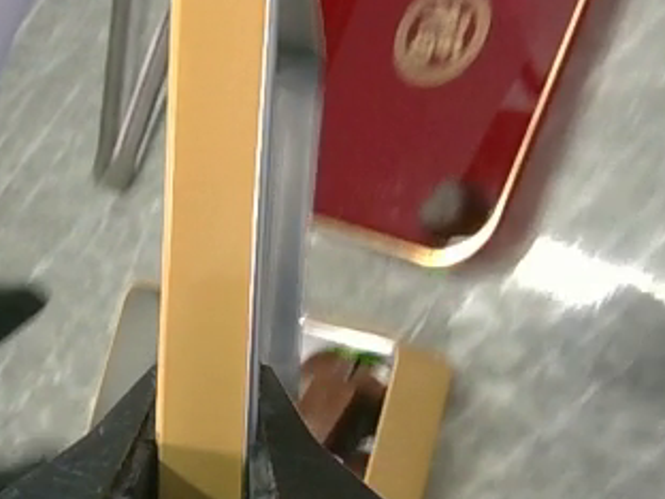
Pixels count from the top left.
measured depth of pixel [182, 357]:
0.100 meters.
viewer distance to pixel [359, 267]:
0.451 meters.
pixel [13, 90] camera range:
0.709 meters.
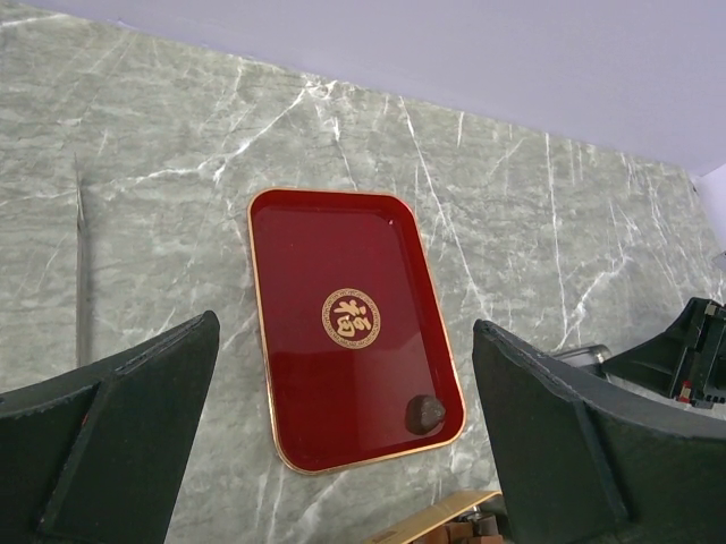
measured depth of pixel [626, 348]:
0.527 meters.
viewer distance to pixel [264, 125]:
0.445 meters.
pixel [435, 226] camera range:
0.482 meters.
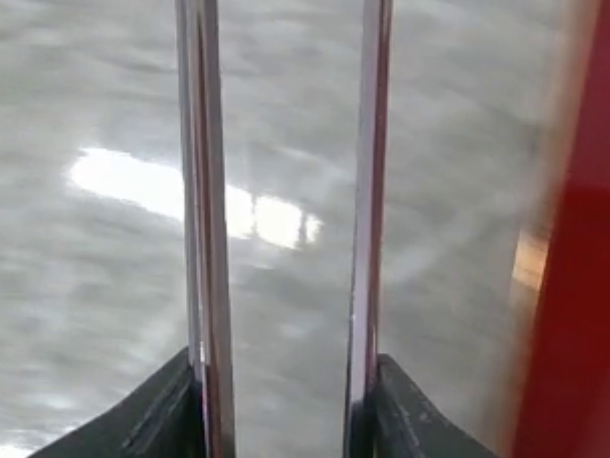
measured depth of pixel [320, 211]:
0.304 meters.
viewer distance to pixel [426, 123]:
0.308 meters.
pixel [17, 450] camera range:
0.294 meters.
